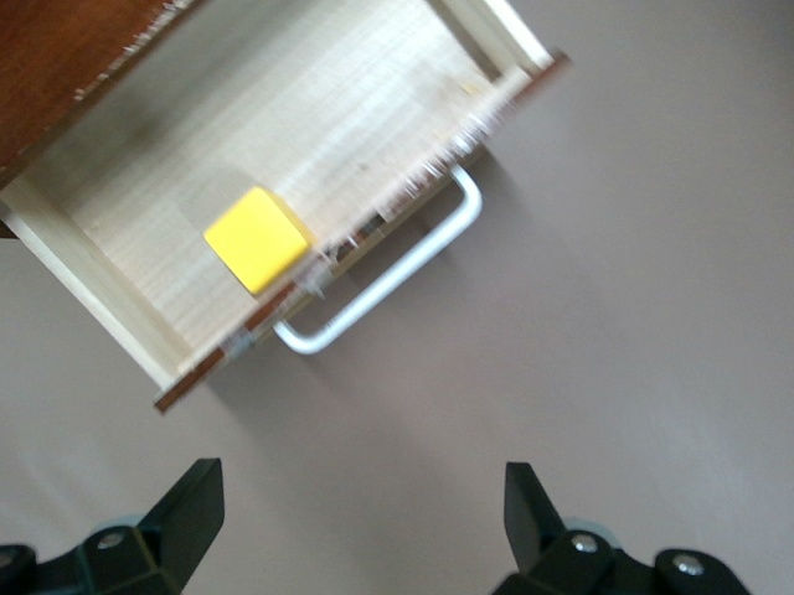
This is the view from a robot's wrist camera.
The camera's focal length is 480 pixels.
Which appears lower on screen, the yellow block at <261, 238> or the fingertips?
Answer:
the fingertips
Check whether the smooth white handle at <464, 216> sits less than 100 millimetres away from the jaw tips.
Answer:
nope
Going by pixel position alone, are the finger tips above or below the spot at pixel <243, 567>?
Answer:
above
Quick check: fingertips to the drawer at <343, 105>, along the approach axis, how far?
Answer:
204 millimetres
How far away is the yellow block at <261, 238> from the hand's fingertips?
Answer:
188 millimetres
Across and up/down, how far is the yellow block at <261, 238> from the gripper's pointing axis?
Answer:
left: 76 millimetres, up: 81 millimetres
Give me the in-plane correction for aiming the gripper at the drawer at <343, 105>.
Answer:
left: 29 millimetres, up: 177 millimetres
